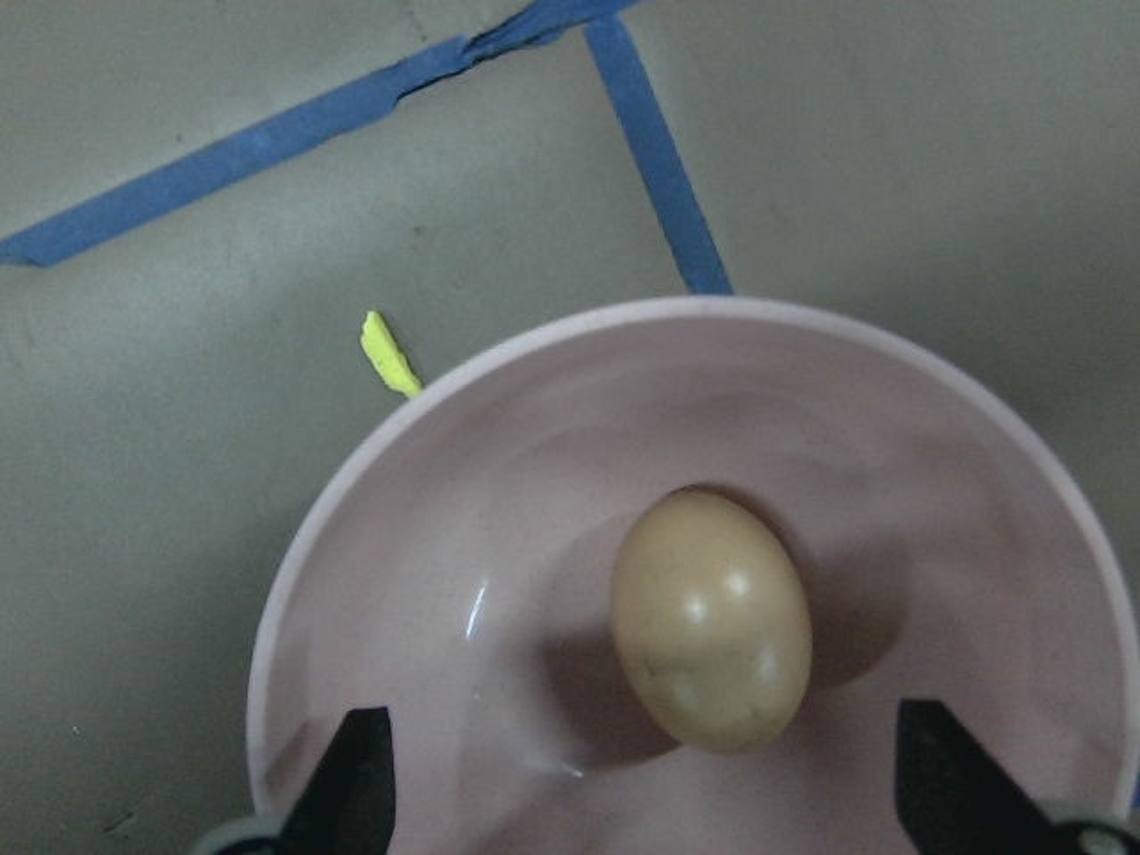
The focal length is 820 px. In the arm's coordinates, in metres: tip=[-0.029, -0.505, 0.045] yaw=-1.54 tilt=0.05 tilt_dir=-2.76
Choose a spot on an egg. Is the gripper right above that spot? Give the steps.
Egg: pixel (709, 624)
Going straight down, the gripper lands at: (630, 682)
Offset right in the picture ≈ 0.016 m
Offset up in the picture ≈ 0.015 m
Picture right, in the arm's axes = (cos(yaw), sin(yaw)) = (cos(-1.54), sin(-1.54)) = (0.031, -1.000)
Picture up, in the arm's axes = (-sin(yaw), cos(yaw)) = (1.000, 0.031)
Move = offset right · picture right + offset up · picture up = 0.016 · (0.031, -1.000) + 0.015 · (1.000, 0.031) = (0.015, -0.016) m
New position = tip + move = (-0.029, -0.505) + (0.015, -0.016) = (-0.014, -0.521) m
Distance to move = √(0.015² + (-0.016)²) = 0.022 m
Lined up (within 0.02 m)? 0.022 ≥ 0.02, so no
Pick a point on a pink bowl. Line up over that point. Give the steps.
Pink bowl: pixel (437, 595)
Going straight down, the gripper lands at: (630, 682)
Offset right in the picture ≈ -0.044 m
Offset up in the picture ≈ 0.015 m
Picture right, in the arm's axes = (cos(yaw), sin(yaw)) = (cos(-1.54), sin(-1.54)) = (0.031, -1.000)
Picture up, in the arm's axes = (-sin(yaw), cos(yaw)) = (1.000, 0.031)
Move = offset right · picture right + offset up · picture up = -0.044 · (0.031, -1.000) + 0.015 · (1.000, 0.031) = (0.014, 0.044) m
New position = tip + move = (-0.029, -0.505) + (0.014, 0.044) = (-0.015, -0.461) m
Distance to move = √(0.014² + 0.044²) = 0.046 m
Lined up already (within 0.02 m)? 0.046 ≥ 0.02, so no
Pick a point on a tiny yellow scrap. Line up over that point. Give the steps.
Tiny yellow scrap: pixel (378, 342)
Going straight down, the gripper lands at: (630, 682)
Offset right in the picture ≈ -0.057 m
Offset up in the picture ≈ 0.073 m
Picture right, in the arm's axes = (cos(yaw), sin(yaw)) = (cos(-1.54), sin(-1.54)) = (0.031, -1.000)
Picture up, in the arm's axes = (-sin(yaw), cos(yaw)) = (1.000, 0.031)
Move = offset right · picture right + offset up · picture up = -0.057 · (0.031, -1.000) + 0.073 · (1.000, 0.031) = (0.071, 0.059) m
New position = tip + move = (-0.029, -0.505) + (0.071, 0.059) = (0.042, -0.446) m
Distance to move = √(0.071² + 0.059²) = 0.092 m
Lined up already (within 0.02 m)? 0.092 ≥ 0.02, so no
